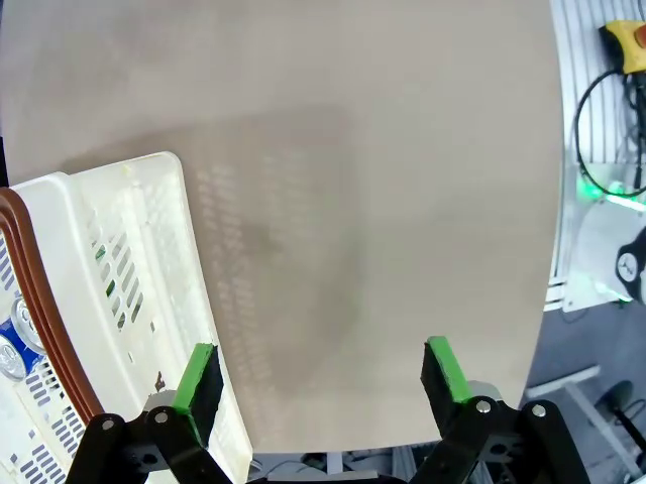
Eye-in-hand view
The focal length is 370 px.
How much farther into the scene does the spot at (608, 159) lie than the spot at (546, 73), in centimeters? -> 15.1 cm
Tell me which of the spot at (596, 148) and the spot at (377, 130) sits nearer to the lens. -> the spot at (377, 130)
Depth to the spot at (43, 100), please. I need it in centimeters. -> 27.8 cm
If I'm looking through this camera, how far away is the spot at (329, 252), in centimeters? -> 33.3 cm
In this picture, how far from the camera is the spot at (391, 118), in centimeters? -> 29.5 cm
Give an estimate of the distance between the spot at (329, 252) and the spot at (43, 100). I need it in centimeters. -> 33.9 cm
